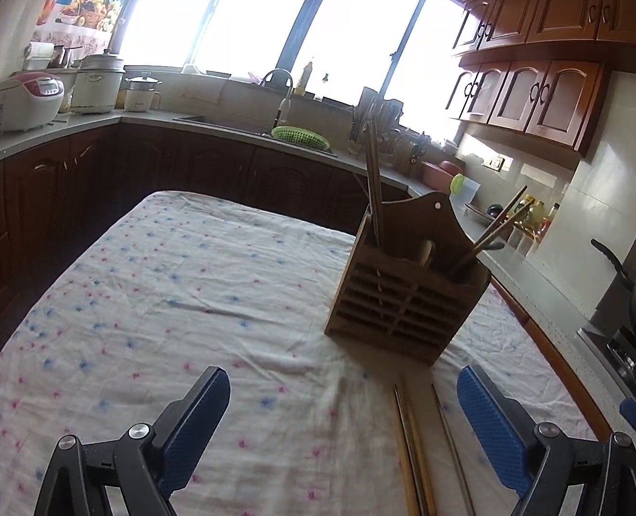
The straight-line distance between the surface at (192, 441) and the flowered cloth at pixel (155, 293) is 31 cm.
The estimated depth of the flowered cloth at pixel (155, 293) from the camera is 33 cm.
Comparing how far the wooden utensil holder at pixel (406, 293) and the surface at (370, 430) are from the camera, the nearer is the surface at (370, 430).
From the lens, the surface at (157, 287) is about 35 cm away.
In this photo, of the surface at (398, 288) and the surface at (579, 315), the more distant one is the surface at (579, 315).
Relative to the camera, the surface at (192, 441) sits at a depth of 7 cm.
Going straight from the surface at (514, 63) to the wooden utensil holder at pixel (406, 293) covers 185 cm.
From the lens, the surface at (514, 63) is about 124 cm away.
